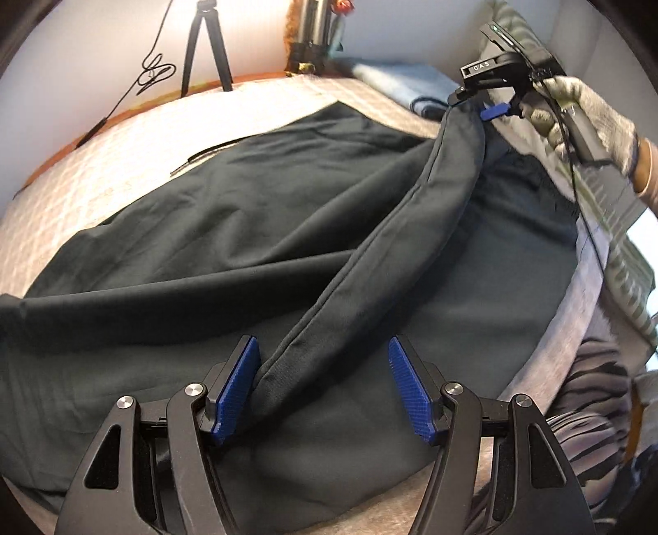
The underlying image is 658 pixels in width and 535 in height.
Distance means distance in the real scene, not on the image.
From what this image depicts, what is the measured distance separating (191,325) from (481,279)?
0.189 metres

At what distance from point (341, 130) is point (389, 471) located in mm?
266

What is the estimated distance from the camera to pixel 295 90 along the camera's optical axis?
0.298 m

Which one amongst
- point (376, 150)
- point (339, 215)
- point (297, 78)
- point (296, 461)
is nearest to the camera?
point (296, 461)

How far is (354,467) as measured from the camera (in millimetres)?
89

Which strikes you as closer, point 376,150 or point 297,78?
point 376,150

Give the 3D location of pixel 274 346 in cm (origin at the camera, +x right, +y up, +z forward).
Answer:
(-2.5, -3.6, 11.9)

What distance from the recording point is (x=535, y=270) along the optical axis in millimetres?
170

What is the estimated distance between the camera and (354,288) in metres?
0.122

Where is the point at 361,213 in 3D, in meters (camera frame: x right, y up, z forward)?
(0.023, 0.039, 0.160)

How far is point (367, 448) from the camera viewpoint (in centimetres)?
9.5

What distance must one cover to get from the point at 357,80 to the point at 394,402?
49.8 cm

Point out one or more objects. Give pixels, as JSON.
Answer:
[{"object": "small black tripod", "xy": [218, 51]}]

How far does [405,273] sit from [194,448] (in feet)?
0.392

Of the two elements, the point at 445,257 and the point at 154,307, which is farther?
the point at 445,257

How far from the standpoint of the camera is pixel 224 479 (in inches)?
3.13

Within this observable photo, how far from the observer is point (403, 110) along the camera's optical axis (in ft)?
1.010

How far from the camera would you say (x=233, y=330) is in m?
0.123
